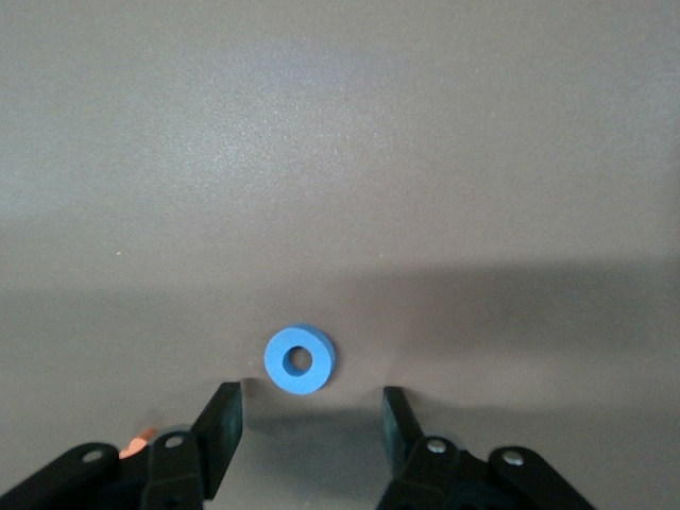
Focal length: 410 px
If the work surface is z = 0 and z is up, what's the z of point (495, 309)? It's 0.0 cm up.
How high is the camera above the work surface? It's 14.9 cm up.
